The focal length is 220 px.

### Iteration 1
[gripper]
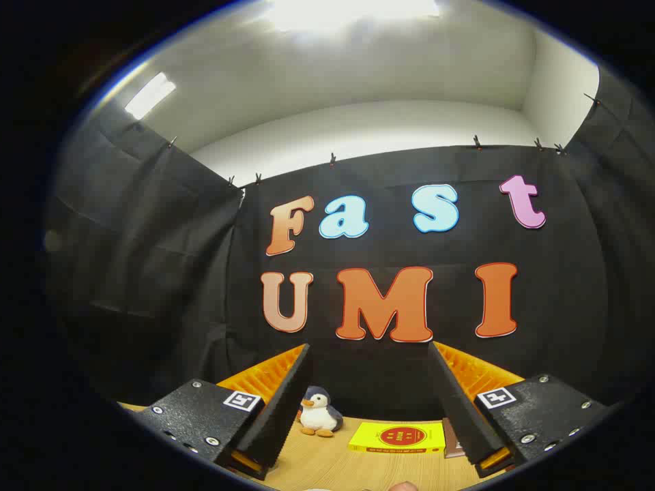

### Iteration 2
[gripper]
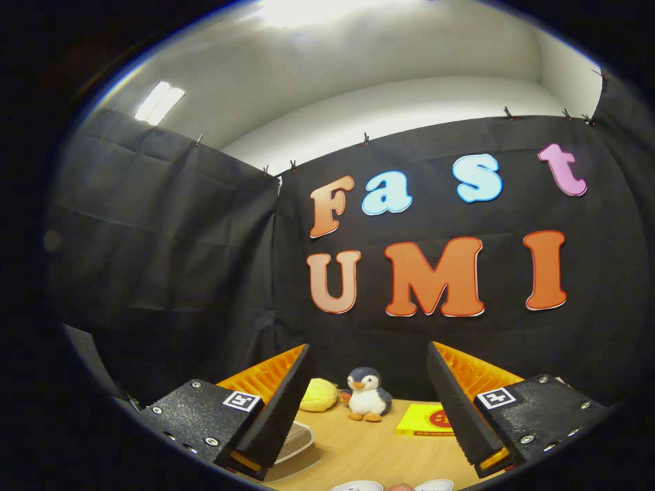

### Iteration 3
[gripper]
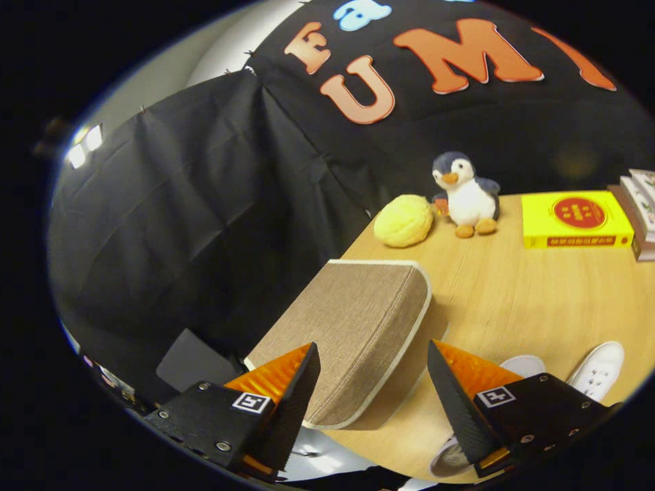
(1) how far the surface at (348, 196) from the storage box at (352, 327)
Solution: 96.0 cm.
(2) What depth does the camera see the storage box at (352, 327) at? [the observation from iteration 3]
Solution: 23.1 cm.
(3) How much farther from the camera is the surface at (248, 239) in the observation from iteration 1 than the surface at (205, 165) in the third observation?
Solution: 42.1 cm.
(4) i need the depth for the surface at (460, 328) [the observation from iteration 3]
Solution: 29.4 cm.
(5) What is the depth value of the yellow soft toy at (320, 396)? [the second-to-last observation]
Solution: 53.9 cm.
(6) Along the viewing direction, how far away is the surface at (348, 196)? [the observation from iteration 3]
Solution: 110.6 cm.
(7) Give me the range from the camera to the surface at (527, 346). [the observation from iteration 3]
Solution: 18.7 cm.
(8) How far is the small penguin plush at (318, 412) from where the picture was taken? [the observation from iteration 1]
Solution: 47.4 cm.
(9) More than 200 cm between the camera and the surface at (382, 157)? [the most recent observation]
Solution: No.
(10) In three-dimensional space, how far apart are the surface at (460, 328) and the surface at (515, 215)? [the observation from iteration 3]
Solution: 35.3 cm.
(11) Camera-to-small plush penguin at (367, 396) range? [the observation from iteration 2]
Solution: 49.5 cm.
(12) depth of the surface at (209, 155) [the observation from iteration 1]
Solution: 238.1 cm.
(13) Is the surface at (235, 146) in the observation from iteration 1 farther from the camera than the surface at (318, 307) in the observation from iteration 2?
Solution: Yes.
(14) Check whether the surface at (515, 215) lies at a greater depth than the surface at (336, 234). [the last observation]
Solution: No.
